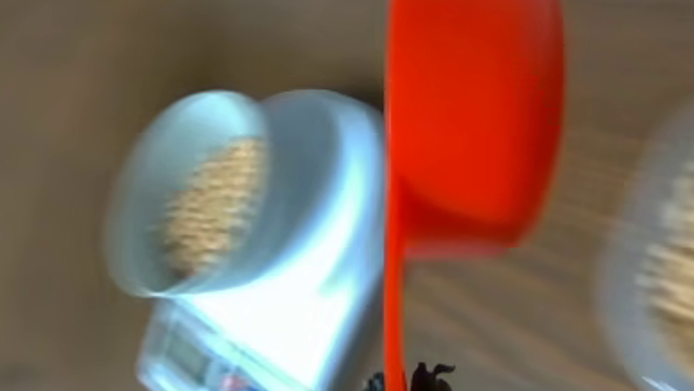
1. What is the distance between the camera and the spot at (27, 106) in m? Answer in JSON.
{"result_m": 0.748}
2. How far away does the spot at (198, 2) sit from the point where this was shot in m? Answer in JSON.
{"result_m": 0.571}
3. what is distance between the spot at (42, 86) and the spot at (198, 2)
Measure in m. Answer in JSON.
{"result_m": 0.289}
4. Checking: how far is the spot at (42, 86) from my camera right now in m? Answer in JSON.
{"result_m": 0.739}
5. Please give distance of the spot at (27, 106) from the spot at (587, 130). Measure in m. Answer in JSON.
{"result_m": 0.694}
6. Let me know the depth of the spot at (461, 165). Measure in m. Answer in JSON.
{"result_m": 0.091}
